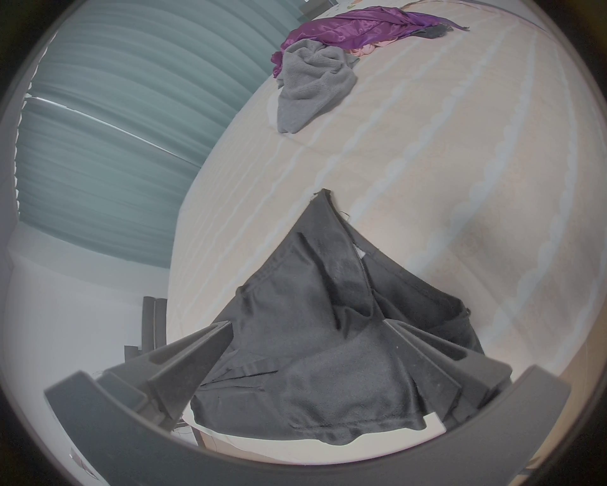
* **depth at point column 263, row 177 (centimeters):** 30.1
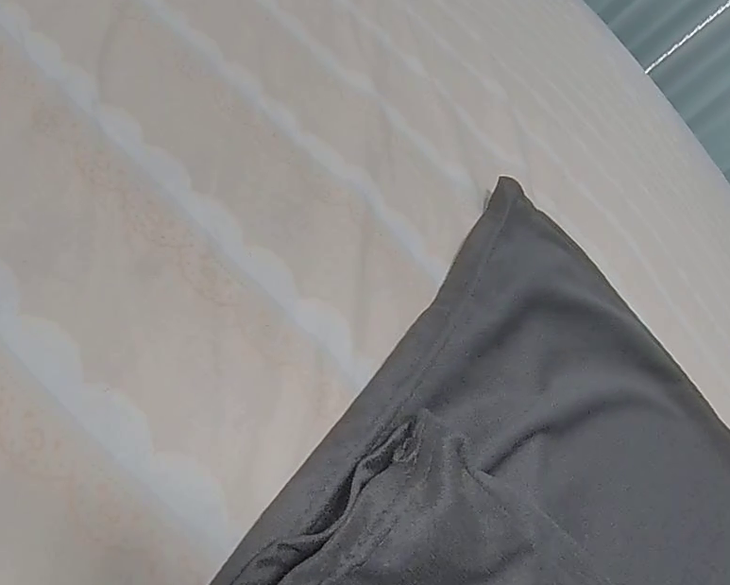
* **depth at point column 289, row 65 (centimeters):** 27.4
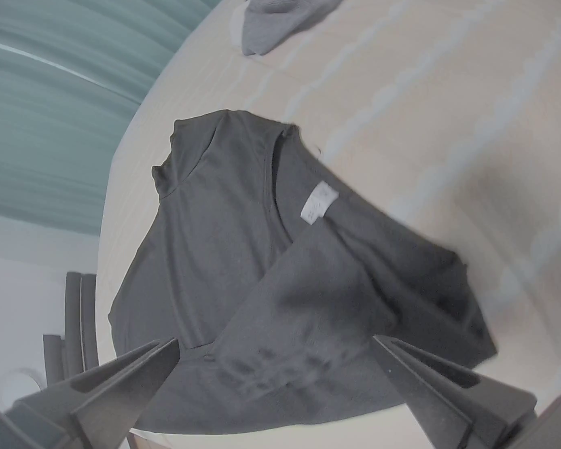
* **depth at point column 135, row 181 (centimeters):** 51.0
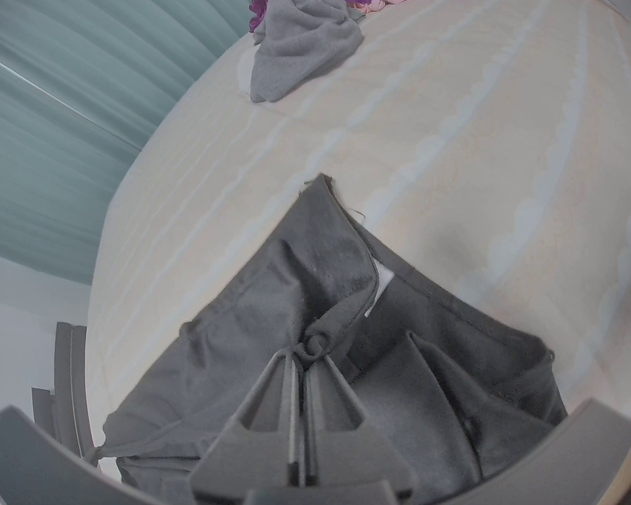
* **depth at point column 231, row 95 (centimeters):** 33.9
